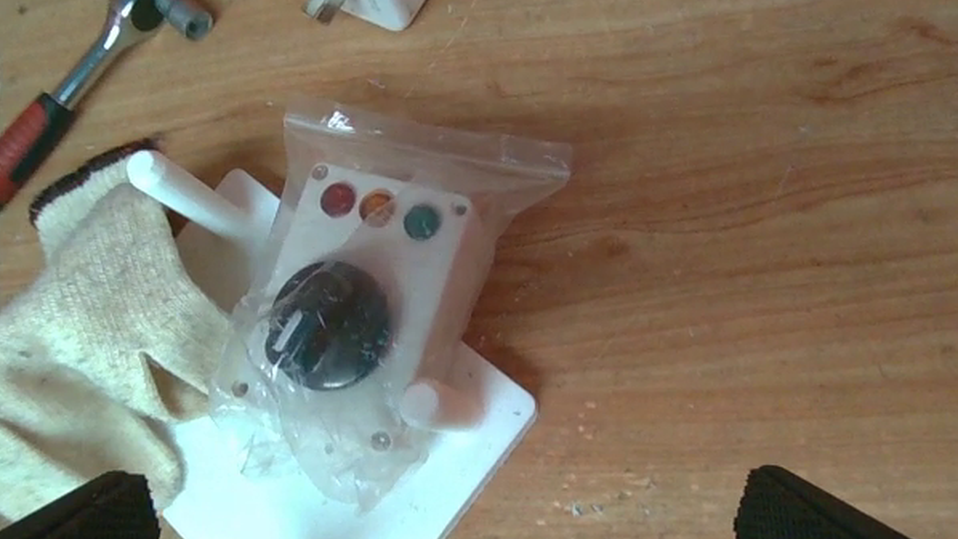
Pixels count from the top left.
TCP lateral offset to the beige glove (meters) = 0.123 left
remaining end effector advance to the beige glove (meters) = 0.093
